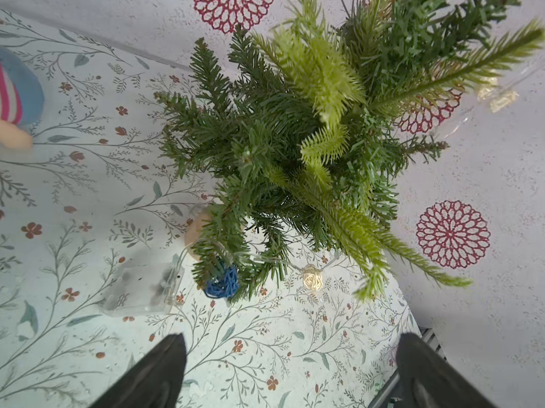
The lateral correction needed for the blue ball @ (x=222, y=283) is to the left.
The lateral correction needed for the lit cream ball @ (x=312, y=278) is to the right.
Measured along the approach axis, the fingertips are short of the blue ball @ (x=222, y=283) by 8.6 centimetres.
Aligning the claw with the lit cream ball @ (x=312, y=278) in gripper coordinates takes 2.7 centimetres right and 24.2 centimetres down.
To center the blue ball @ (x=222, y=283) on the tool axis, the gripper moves 5.8 centimetres left and 5.2 centimetres down.
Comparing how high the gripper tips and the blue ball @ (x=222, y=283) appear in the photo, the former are lower.
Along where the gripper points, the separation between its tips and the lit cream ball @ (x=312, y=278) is 30.0 centimetres.
